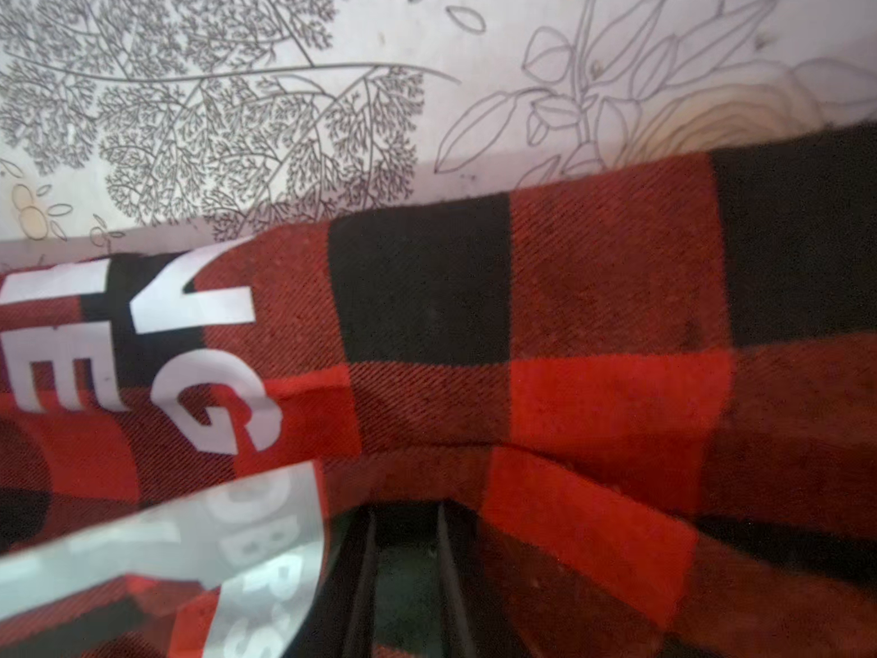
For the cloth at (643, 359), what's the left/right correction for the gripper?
0.04 m right
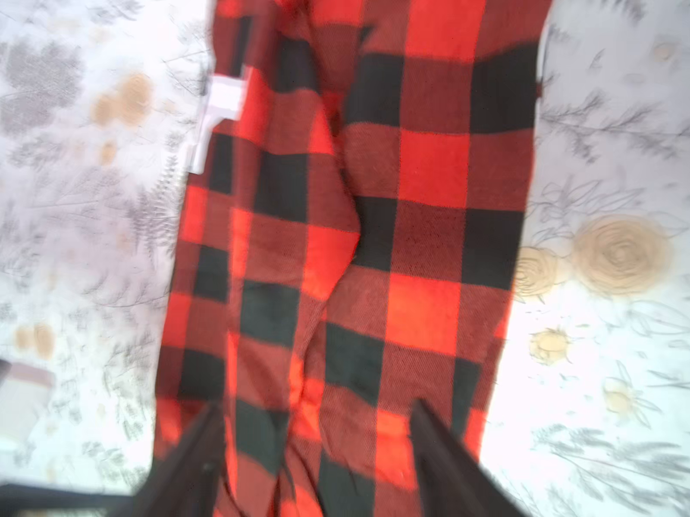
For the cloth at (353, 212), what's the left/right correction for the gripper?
0.02 m right
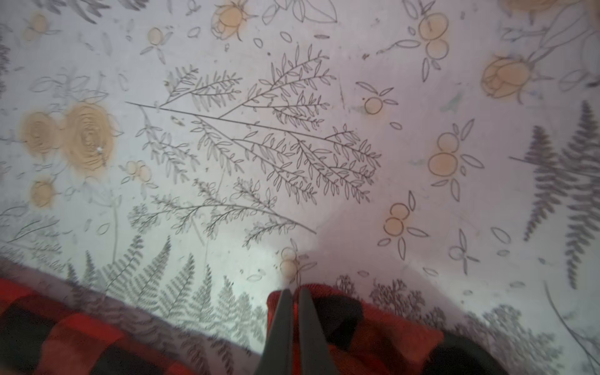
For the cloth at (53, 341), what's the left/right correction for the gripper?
0.15 m left
